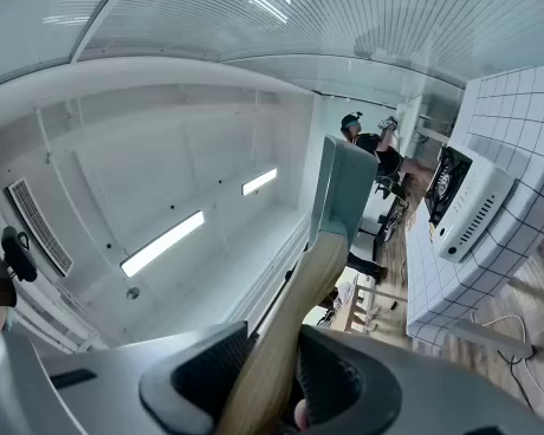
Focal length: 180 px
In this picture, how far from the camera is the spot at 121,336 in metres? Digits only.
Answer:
2.01
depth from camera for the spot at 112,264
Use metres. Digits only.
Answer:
1.88
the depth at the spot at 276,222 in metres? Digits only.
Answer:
4.90
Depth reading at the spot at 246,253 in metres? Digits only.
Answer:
3.90
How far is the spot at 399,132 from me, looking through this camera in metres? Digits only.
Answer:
1.87
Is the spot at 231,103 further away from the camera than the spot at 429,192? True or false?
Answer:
True
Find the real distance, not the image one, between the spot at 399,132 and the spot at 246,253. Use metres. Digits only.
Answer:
3.49
